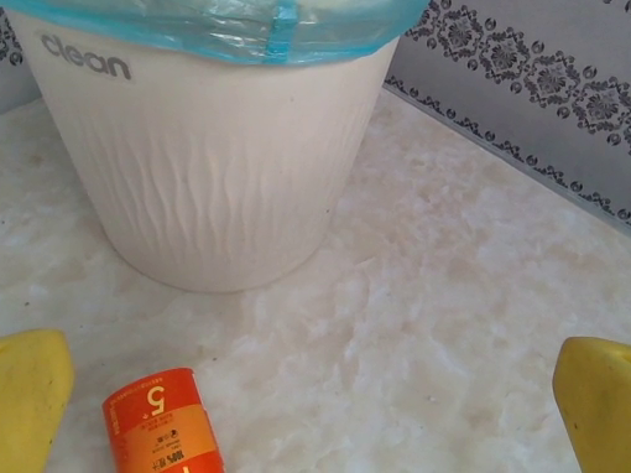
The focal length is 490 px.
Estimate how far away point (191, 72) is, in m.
0.212
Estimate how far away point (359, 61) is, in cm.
24.5
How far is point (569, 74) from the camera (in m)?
0.528
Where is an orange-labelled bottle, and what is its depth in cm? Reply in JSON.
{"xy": [163, 424], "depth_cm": 27.6}
